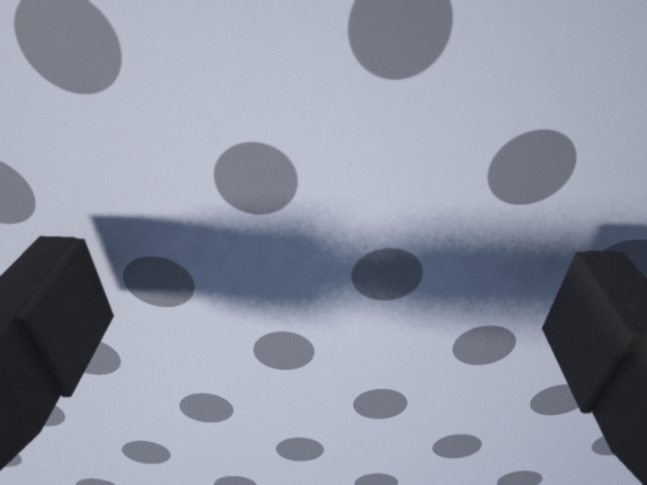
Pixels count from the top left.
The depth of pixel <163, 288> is 11.5 cm.
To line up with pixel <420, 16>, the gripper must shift right.
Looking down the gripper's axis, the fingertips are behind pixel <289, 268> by 1.0 cm.
